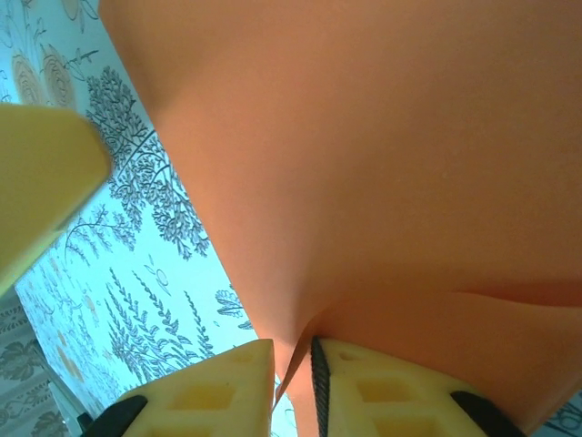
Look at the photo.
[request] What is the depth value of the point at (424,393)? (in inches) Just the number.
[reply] 2.5
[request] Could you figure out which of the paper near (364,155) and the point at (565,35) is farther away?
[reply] paper near (364,155)
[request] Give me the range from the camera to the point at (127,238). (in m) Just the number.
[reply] 0.153
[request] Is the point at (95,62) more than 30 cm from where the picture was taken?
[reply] no
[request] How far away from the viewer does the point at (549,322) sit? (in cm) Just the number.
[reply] 5.3
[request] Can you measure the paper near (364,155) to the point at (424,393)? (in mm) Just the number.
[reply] 44
